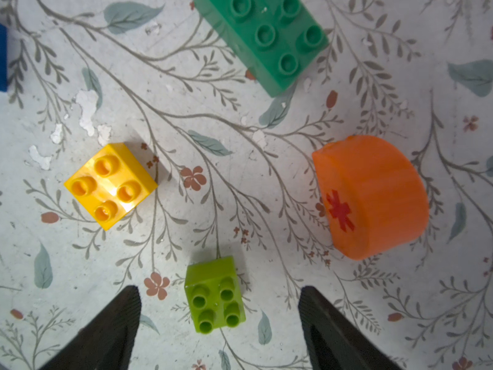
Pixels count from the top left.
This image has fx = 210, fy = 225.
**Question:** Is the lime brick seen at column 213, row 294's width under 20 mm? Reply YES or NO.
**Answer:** NO.

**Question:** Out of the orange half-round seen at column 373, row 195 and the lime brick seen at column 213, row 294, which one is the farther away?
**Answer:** lime brick

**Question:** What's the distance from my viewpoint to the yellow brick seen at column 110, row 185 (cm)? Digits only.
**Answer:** 11

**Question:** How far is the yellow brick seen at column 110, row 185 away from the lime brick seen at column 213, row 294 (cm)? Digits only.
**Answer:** 8

